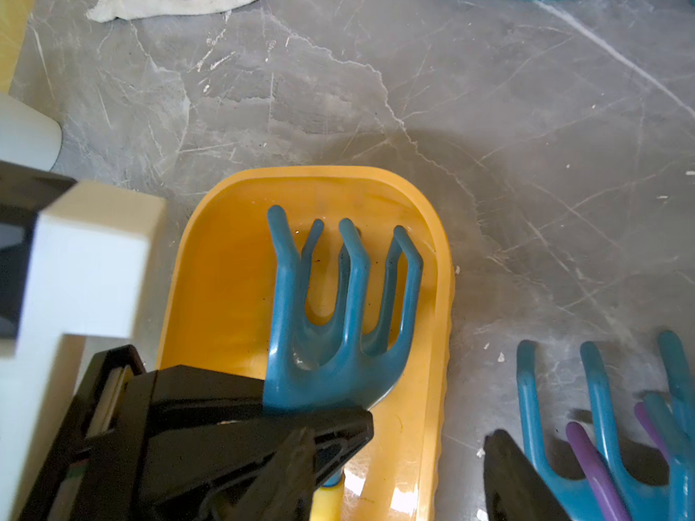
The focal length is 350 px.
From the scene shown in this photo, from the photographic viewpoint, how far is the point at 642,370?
15.8 cm

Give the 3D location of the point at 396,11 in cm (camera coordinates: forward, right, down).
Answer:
(25.4, 3.8, -17.4)

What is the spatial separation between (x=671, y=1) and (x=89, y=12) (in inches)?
22.46

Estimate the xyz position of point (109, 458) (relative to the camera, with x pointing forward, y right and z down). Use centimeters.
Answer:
(11.6, -7.0, 5.5)

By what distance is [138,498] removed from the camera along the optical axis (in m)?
0.107

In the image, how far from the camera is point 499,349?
0.624ft

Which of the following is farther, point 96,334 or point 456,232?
point 456,232

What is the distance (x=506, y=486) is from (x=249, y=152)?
288mm

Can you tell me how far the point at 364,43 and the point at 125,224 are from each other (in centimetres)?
23.9

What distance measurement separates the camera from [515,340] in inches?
7.37

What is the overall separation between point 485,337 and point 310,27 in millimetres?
266

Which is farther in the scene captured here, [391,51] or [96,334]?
[391,51]

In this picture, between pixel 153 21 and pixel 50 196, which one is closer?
pixel 50 196

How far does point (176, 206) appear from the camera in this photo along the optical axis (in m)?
0.334

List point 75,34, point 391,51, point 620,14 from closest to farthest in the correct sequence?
point 620,14, point 391,51, point 75,34

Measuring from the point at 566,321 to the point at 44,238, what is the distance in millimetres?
207

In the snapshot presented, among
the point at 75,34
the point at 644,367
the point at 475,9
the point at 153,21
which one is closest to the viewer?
the point at 644,367

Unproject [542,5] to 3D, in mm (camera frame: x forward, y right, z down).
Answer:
(203, 123, -150)

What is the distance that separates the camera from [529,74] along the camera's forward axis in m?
0.201

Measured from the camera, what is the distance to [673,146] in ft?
0.530

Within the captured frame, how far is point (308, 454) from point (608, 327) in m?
0.162

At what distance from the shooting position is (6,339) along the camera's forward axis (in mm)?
86

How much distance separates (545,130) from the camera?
0.633ft
